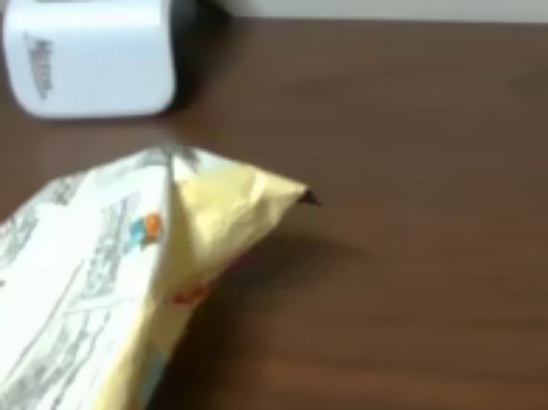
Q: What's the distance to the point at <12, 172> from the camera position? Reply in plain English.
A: Along the camera's viewing axis, the point at <12, 172> is 0.489 m out.
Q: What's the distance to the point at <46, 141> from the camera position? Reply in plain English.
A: Along the camera's viewing axis, the point at <46, 141> is 0.513 m out.
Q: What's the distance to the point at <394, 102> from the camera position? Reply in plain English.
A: Along the camera's viewing axis, the point at <394, 102> is 0.505 m out.
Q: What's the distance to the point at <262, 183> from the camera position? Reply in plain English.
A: Along the camera's viewing axis, the point at <262, 183> is 0.334 m out.
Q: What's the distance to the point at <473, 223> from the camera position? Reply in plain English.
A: Along the camera's viewing axis, the point at <473, 223> is 0.402 m out.
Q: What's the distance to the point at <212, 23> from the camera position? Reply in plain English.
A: Along the camera's viewing axis, the point at <212, 23> is 0.626 m out.
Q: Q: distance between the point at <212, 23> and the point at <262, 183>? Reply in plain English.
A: The direct distance between the point at <212, 23> and the point at <262, 183> works out to 0.316 m.
